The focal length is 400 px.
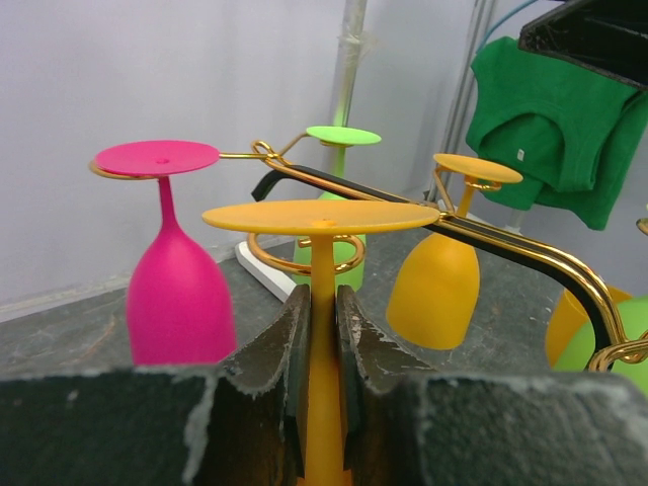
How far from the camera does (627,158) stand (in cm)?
59.0

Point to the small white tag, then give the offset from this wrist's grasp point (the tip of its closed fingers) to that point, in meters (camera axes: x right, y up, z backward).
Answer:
(519, 155), offset (0.345, 0.176, -0.560)

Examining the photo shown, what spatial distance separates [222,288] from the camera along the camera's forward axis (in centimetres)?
30.5

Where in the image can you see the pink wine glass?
(177, 304)

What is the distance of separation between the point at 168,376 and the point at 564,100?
0.758 m

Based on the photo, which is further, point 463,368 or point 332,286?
point 463,368

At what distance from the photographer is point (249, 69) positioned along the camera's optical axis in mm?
553

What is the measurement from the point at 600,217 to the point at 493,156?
215mm

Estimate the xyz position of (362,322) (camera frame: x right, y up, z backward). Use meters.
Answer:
(0.009, -0.021, -0.105)

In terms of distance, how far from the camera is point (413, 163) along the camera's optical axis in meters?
0.910

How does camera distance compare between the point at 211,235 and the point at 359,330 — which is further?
the point at 211,235

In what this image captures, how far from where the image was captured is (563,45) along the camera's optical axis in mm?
224

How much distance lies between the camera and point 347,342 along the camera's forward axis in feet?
0.299

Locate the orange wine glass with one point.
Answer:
(322, 216)

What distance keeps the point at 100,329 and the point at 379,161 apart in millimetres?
584

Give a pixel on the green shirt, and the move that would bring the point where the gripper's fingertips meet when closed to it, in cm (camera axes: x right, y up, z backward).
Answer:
[553, 116], offset (37.4, 22.9, -50.4)

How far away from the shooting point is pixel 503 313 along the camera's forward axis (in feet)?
2.043

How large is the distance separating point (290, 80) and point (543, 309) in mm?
544

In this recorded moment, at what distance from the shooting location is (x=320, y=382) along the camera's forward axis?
0.120 meters

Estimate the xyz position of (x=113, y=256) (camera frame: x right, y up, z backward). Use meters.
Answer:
(-0.308, -0.020, -0.559)
